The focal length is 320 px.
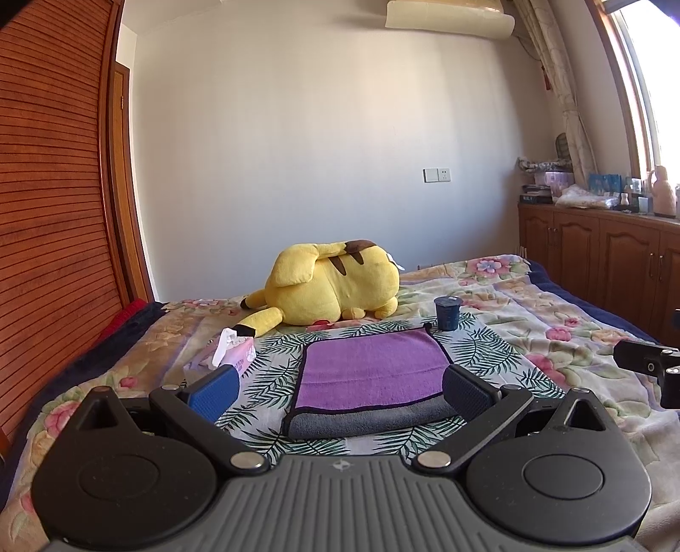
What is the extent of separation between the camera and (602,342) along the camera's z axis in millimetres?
523

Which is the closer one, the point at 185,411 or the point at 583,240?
the point at 185,411

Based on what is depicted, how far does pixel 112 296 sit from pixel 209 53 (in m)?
1.653

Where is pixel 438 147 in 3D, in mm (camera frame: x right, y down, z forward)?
(564, -875, 1689)

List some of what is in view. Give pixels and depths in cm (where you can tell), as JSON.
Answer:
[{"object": "purple towel", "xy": [372, 370], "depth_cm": 55.7}, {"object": "floral bedspread", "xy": [531, 319], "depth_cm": 70.5}, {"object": "pink tissue box", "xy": [234, 353], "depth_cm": 56.7}, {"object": "yellow plush toy", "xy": [332, 289], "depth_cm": 84.8}, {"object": "dark blue cup", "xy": [447, 313], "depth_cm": 67.1}, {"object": "wooden wardrobe", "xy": [51, 170]}]

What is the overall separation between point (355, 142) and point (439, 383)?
1.563 metres

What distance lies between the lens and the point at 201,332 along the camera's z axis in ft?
2.715

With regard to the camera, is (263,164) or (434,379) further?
(263,164)

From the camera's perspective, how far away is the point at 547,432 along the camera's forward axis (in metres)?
0.062

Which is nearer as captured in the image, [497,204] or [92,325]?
[92,325]

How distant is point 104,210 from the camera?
0.765 metres

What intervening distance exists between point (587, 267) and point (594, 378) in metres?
1.135

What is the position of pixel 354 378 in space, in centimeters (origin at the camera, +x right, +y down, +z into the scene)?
(1.8, 14.6, 53.8)

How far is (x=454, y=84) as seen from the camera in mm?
1566

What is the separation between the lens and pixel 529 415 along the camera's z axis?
0.267ft

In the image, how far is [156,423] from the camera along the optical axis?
0.082 meters

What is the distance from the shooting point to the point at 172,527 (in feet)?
0.119

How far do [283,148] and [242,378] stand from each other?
1.481m
